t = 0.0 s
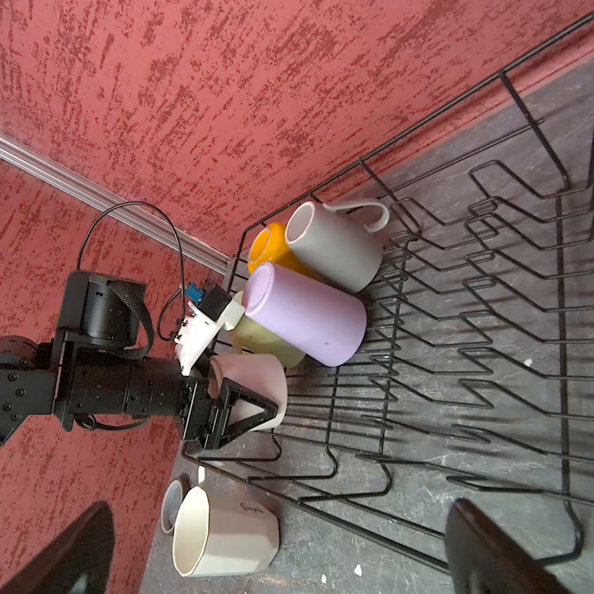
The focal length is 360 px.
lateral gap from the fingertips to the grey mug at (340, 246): right: 0.081 m
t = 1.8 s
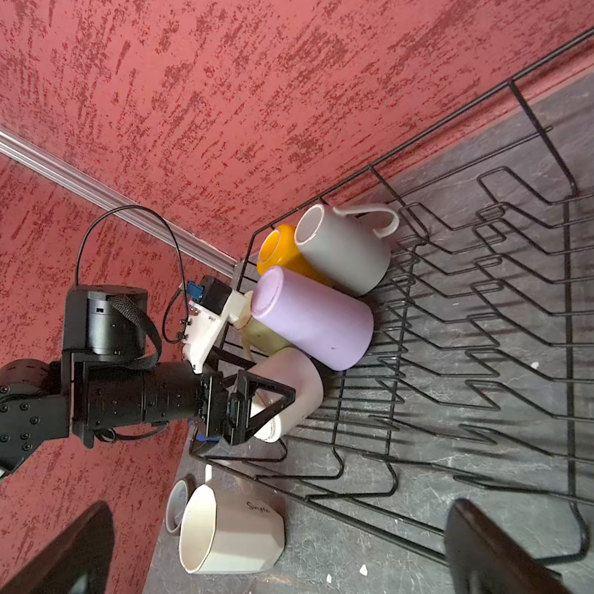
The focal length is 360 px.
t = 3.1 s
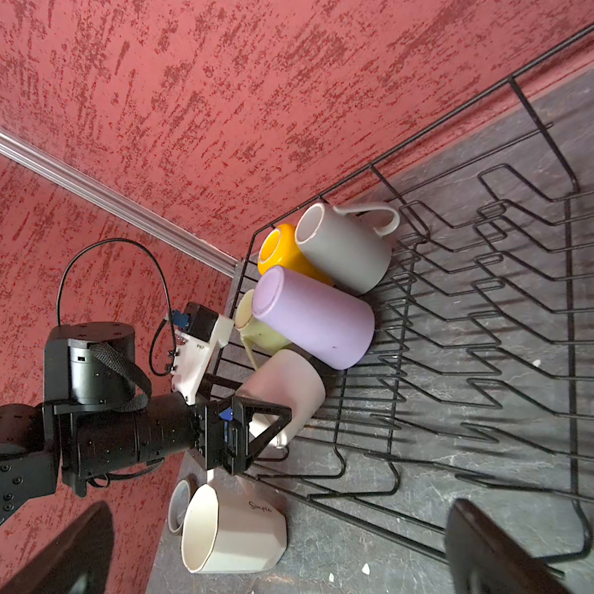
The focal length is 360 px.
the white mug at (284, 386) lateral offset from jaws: right: 0.015 m
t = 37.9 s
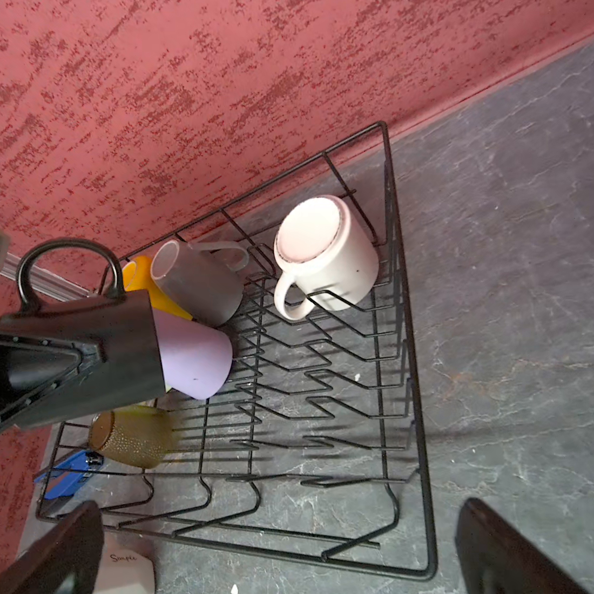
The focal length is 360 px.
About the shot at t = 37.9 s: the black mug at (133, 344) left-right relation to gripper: left
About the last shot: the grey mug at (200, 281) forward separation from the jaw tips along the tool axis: 0.351 m
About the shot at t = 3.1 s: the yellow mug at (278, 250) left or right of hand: right
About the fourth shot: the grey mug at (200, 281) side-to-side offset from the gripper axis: left: 0.085 m
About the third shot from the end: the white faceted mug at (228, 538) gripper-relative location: left: 0.047 m / down: 0.294 m / forward: 0.191 m
